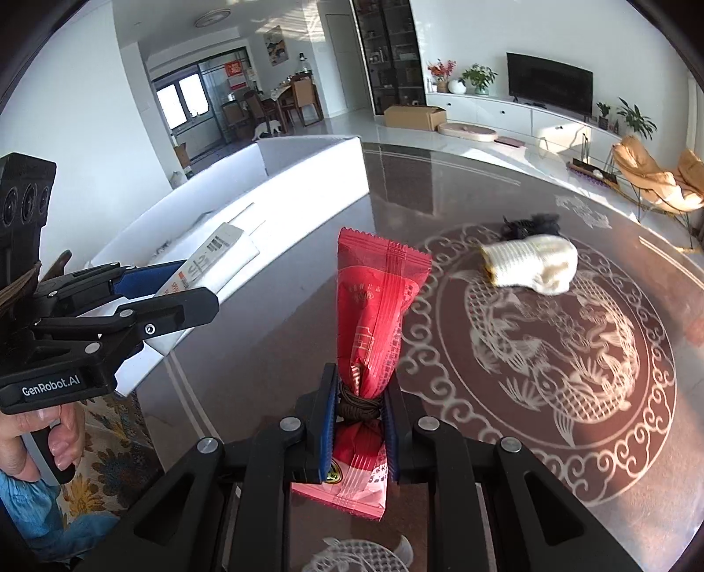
> Is distance camera to the red snack packet at (379,317) smaller than 0.05 m? Return JSON.
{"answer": false}
> Which of these two is further from the camera: the patterned round table at (550,343), point (361,439)? Return JSON.
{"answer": "patterned round table at (550,343)"}
> From the camera's point of view, is the white box at (308,194) or point (335,83) farther away? Return JSON.
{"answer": "point (335,83)"}
> Which is more close to camera, point (281,385) or point (189,341)? Return JSON.
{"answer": "point (281,385)"}
> Is point (417,453) more in the foreground than point (323,340)? Return JSON.
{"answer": true}
